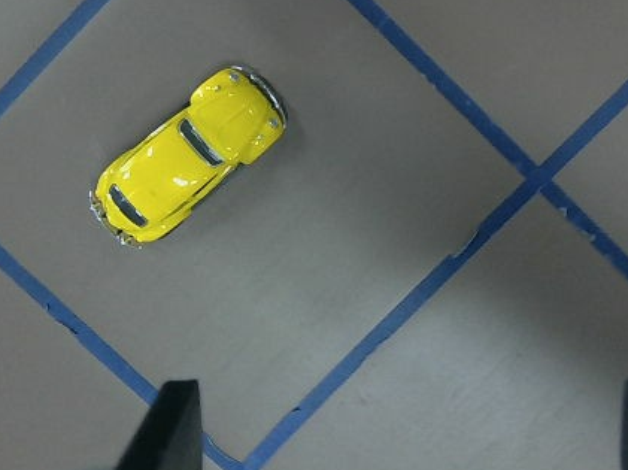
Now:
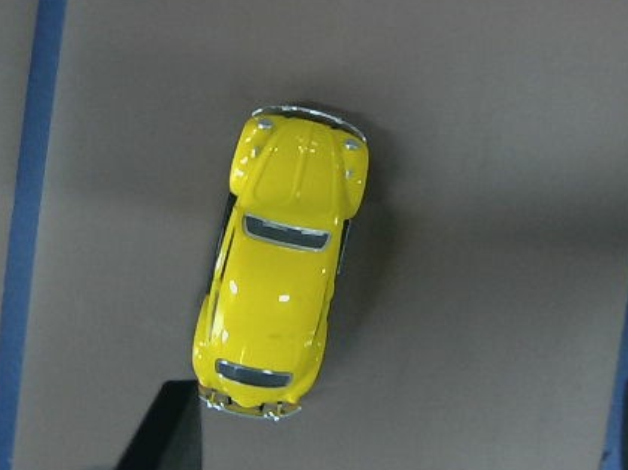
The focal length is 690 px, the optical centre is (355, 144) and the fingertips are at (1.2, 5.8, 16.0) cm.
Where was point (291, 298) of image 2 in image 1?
[178, 180]
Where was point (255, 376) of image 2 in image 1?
[129, 210]
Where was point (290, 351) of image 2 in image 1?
[155, 208]
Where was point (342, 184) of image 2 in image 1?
[251, 140]
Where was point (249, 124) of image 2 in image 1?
[226, 71]
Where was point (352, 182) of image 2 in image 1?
[258, 144]
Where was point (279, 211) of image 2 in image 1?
[205, 129]
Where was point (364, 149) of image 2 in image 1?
[279, 131]
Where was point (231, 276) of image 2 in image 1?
[152, 145]
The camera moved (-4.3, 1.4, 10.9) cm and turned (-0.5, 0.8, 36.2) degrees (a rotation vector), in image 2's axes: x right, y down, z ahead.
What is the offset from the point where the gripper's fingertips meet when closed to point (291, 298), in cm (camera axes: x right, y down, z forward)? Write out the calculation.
Match in image 1: (178, 180)
Lens distortion: small
Without the rotation = (178, 180) rotated by (0.5, -0.8, -36.2) degrees = (222, 275)
Parallax in x = 222 - 291 = -69 px
Pixels from centre = 222 - 355 = -133 px
Depth = (focal length · move right - pixels from centre · move ahead) / parallax = (690 · (-4.3) - (-133) · 10.9) / (-69) = (-2967 - (-1449.7)) / (-69) = -1517.3 / (-69) = 22.0 cm
Right of the camera = (x - centre x) · depth / focal length = (291 - 355) · 22.0 / 690 = -2.0 cm
Down from the camera = (y - centre y) · depth / focal length = (298 - 144) · 22.0 / 690 = 4.9 cm
From the fingertips = (right, down, depth) - fingertips = (-2.0, 4.9, 22.0) - (1.2, 5.8, 16.0) = (-3.2, -0.9, 6.0) cm
Between the fingers? no
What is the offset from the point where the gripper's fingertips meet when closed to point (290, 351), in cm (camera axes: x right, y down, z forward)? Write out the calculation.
Match in image 1: (155, 208)
Lens distortion: small
Without the rotation = (155, 208) rotated by (0.5, -0.8, -36.2) degrees = (220, 311)
Parallax in x = 220 - 290 = -70 px
Pixels from centre = 220 - 355 = -135 px
Depth = (focal length · move right - pixels from centre · move ahead) / parallax = (690 · (-4.3) - (-135) · 10.9) / (-70) = (-2967 - (-1471.5)) / (-70) = -1495.5 / (-70) = 21.4 cm
Right of the camera = (x - centre x) · depth / focal length = (290 - 355) · 21.4 / 690 = -2.0 cm
Down from the camera = (y - centre y) · depth / focal length = (351 - 144) · 21.4 / 690 = 6.4 cm
From the fingertips = (right, down, depth) - fingertips = (-2.0, 6.4, 21.4) - (1.2, 5.8, 16.0) = (-3.2, 0.6, 5.4) cm
Between the fingers? no
